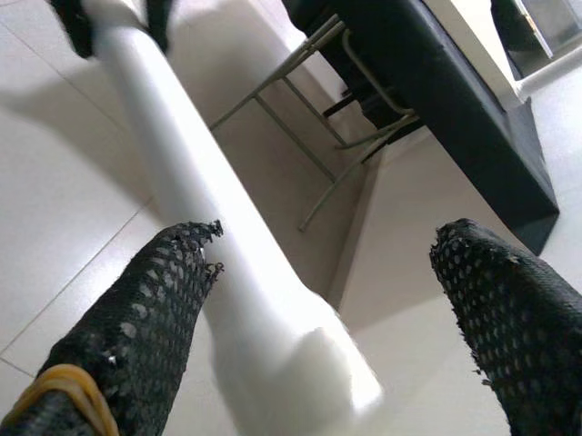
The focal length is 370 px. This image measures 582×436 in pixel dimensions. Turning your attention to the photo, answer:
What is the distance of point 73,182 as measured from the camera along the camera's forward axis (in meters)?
0.854

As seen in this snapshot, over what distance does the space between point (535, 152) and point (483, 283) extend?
0.925 metres

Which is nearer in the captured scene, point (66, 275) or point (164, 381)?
point (164, 381)

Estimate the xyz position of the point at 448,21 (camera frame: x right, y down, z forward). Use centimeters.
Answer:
(31.5, -36.8, 70.9)

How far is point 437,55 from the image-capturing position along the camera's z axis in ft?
2.098

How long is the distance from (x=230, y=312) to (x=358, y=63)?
105.6cm

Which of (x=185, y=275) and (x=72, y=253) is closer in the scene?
(x=185, y=275)

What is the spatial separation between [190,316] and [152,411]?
0.83 inches

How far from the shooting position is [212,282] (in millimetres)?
100

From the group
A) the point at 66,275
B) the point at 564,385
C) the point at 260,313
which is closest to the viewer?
the point at 564,385

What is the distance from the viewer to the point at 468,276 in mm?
83

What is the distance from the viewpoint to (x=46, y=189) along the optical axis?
816 millimetres

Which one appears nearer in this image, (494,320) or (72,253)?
(494,320)

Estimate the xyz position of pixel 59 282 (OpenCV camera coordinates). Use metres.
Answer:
(-0.465, 0.146, 0.766)

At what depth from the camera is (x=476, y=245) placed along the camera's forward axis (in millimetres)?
83

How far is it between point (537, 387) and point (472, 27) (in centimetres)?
82.8

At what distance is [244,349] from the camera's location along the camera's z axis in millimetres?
98

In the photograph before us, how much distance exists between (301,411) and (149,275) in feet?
0.165

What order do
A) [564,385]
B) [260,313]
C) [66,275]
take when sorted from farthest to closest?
[66,275]
[260,313]
[564,385]

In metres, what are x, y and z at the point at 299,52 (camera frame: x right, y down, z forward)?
(0.038, -0.431, 0.995)

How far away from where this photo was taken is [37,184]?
0.810m

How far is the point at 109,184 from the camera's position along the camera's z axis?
900mm

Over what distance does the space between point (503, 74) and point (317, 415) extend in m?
0.878
